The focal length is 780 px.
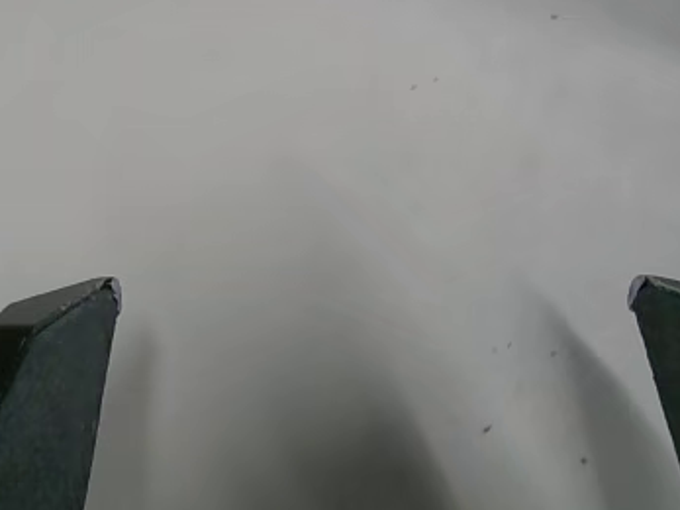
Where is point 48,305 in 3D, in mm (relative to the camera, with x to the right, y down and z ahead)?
(-34, 6, 88)

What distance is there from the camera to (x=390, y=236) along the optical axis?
5.86 inches

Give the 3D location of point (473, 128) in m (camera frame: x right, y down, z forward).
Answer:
(0.029, -0.028, 0.171)

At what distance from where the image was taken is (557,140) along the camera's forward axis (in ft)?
0.556

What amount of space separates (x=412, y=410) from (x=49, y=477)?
2.45 inches

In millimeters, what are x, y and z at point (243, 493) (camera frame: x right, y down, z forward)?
(-14, 35, 113)

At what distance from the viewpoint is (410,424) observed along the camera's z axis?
0.122 metres

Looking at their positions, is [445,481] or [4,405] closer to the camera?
[4,405]

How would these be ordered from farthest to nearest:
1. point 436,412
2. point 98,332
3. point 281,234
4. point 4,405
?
point 281,234 → point 436,412 → point 98,332 → point 4,405

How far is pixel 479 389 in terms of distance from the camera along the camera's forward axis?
0.414 ft

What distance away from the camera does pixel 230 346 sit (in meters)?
0.130

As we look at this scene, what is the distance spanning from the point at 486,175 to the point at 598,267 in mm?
30

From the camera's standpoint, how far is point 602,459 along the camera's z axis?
11.8 centimetres

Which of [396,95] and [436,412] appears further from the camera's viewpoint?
[396,95]

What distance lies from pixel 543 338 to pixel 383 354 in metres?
0.028

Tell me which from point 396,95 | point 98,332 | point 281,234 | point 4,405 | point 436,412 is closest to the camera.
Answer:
point 4,405

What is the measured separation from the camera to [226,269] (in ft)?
0.465

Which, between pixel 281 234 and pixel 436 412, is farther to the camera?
pixel 281 234

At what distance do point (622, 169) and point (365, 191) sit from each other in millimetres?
55

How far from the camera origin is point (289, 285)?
140mm

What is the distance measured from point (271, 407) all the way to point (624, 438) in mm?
55

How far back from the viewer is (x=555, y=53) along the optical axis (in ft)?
0.627

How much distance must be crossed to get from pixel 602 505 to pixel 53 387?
7.9cm
